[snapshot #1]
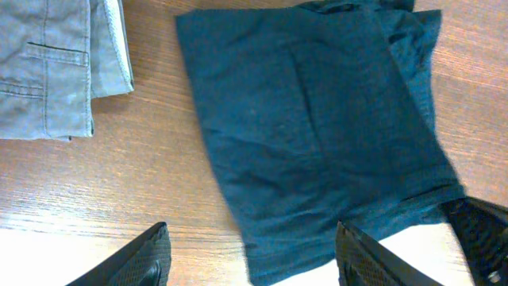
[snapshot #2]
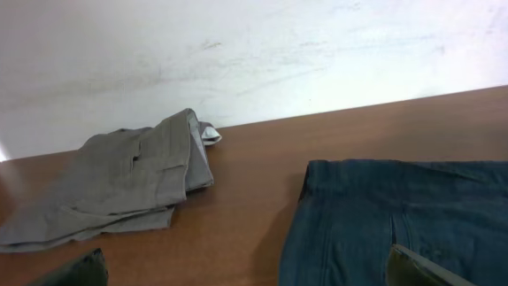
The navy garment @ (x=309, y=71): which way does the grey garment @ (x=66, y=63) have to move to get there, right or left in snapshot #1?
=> right
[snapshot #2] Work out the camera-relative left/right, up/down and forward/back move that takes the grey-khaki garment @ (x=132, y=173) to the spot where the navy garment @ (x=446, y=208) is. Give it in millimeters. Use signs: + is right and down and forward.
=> (388, 33, -122)
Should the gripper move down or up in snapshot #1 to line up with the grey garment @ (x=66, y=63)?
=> up
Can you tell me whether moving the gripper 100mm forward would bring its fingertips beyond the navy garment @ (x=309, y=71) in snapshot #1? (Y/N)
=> N.
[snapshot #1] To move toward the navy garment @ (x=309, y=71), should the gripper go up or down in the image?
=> up
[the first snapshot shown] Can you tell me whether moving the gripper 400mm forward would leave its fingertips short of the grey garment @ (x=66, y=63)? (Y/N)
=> N.
